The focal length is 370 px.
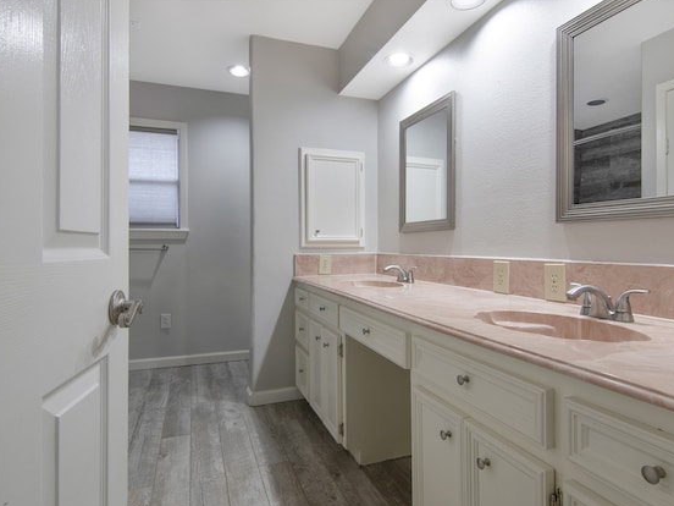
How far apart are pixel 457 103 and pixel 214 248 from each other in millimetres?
2315

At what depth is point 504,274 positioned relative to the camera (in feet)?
4.99

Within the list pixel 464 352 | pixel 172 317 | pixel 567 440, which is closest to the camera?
pixel 567 440

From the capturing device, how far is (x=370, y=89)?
2.51 meters

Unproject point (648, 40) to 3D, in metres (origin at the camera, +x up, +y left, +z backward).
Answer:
(0.61, -0.91, -1.07)

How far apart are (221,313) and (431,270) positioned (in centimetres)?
205

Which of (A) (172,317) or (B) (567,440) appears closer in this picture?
(B) (567,440)

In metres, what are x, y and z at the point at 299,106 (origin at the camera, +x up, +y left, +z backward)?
(0.99, 0.25, -2.49)

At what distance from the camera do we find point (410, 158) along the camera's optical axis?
226 cm

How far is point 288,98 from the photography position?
2.46 metres

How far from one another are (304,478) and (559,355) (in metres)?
1.32

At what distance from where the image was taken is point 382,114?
2619 millimetres

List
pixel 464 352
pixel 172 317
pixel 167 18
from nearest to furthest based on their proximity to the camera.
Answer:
pixel 464 352
pixel 167 18
pixel 172 317

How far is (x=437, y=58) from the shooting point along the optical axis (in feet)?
6.59

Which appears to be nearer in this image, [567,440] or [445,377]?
[567,440]

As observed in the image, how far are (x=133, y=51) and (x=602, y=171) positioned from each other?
290 centimetres

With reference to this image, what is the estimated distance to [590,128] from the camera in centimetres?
122

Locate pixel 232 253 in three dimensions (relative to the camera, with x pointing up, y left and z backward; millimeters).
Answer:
(-5, 942, -3310)

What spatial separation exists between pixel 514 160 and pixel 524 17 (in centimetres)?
56

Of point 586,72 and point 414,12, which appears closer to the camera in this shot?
point 586,72

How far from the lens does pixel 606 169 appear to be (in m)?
1.17

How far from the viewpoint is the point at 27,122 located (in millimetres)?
442

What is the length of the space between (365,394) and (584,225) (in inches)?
44.3
